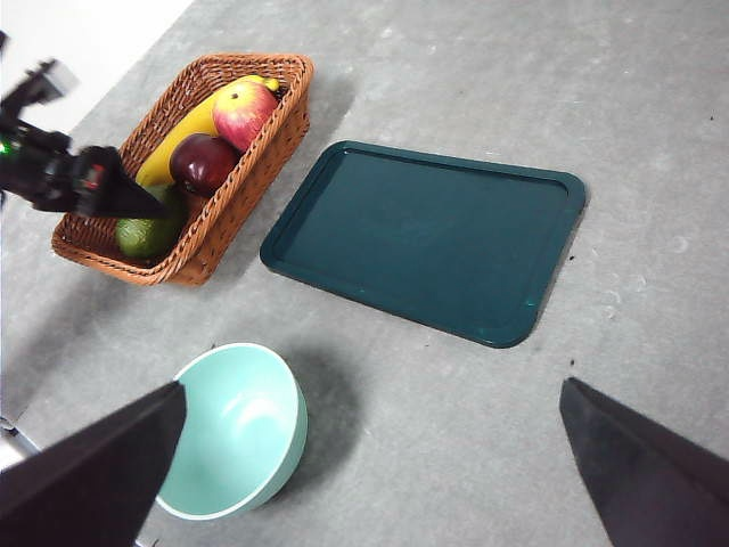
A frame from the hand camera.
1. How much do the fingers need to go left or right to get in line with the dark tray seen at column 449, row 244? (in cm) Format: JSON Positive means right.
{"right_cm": 6.4}
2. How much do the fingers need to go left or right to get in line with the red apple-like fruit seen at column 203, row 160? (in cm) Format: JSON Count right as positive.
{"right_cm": -16.8}
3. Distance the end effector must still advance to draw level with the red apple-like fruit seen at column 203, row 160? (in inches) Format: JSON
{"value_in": 16.2}
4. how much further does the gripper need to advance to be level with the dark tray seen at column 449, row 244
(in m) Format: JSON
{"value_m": 0.309}
